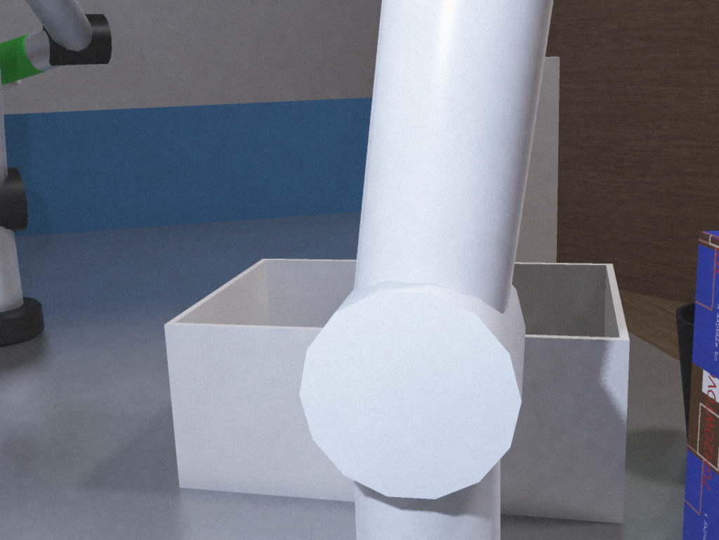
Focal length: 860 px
camera-to-point at (670, 344) distance: 340.8 cm
the point at (7, 48) observed depth: 124.0 cm
closest to lens, the point at (687, 538) or the point at (381, 470): the point at (381, 470)
depth difference (the point at (622, 398) farther than the point at (496, 501)): 12.8 cm
lens-to-point at (45, 166) distance: 157.5 cm
